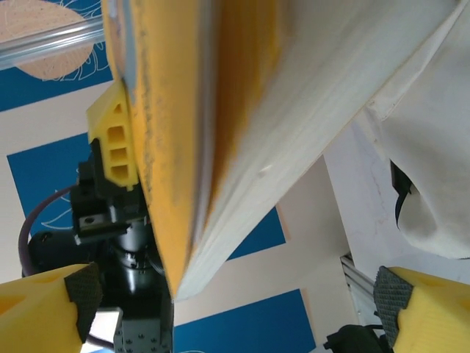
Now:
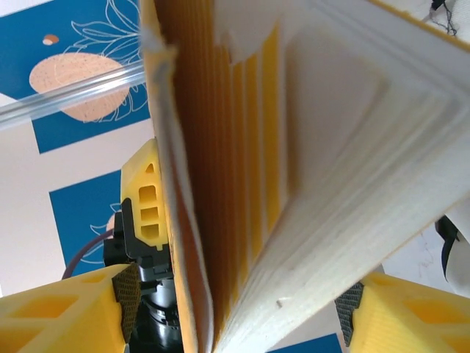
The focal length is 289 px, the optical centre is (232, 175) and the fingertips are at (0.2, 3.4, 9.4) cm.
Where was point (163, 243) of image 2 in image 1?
[133, 184]
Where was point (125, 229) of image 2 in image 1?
[95, 170]
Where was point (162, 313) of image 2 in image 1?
[131, 257]
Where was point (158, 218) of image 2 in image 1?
[127, 159]
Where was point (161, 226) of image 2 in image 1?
[131, 167]
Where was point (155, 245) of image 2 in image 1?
[125, 185]
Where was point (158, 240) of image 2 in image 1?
[128, 181]
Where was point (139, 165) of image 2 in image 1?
[107, 106]
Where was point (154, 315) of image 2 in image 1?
[122, 261]
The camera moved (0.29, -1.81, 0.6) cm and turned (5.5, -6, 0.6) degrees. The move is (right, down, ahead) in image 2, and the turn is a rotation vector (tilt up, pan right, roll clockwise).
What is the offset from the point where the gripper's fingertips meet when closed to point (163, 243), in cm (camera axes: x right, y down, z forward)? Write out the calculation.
In image 1: (133, 184)
Lens distortion: small
Corrected for the turn = (133, 184) rotated by (-5.5, 6, -0.6) degrees = (165, 212)
Shift in y = 212 - 243 = -31 px
Pixels from centre = 212 - 175 = 37 px
Depth = (focal length · move down - pixels from centre · move ahead) / shift = (289 · (-1.81) - 37 · 0.6) / (-31) = (-523.09 - 22.2) / (-31) = -545.29 / (-31) = 17.6 cm
Right of the camera = (x - centre x) · depth / focal length = (163 - 232) · 17.6 / 289 = -4.2 cm
Down from the camera = (y - centre y) · depth / focal length = (243 - 175) · 17.6 / 289 = 4.1 cm
From the fingertips = (right, down, depth) - fingertips = (-4.2, 4.1, 17.6) - (0.2, 3.4, 9.4) = (-4.4, 0.7, 8.2) cm
Between the fingers? no
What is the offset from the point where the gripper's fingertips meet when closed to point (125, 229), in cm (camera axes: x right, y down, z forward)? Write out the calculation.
In image 1: (95, 170)
Lens distortion: small
Corrected for the turn = (95, 170) rotated by (-5.5, 6, -0.6) degrees = (130, 199)
Shift in y = 199 - 229 = -30 px
Pixels from centre = 199 - 175 = 24 px
Depth = (focal length · move down - pixels from centre · move ahead) / shift = (289 · (-1.81) - 24 · 0.6) / (-30) = (-523.09 - 14.4) / (-30) = -537.49 / (-30) = 17.9 cm
Right of the camera = (x - centre x) · depth / focal length = (125 - 232) · 17.9 / 289 = -6.6 cm
Down from the camera = (y - centre y) · depth / focal length = (229 - 175) · 17.9 / 289 = 3.3 cm
From the fingertips = (right, down, depth) - fingertips = (-6.6, 3.3, 17.9) - (0.2, 3.4, 9.4) = (-6.8, -0.1, 8.5) cm
Between the fingers? no
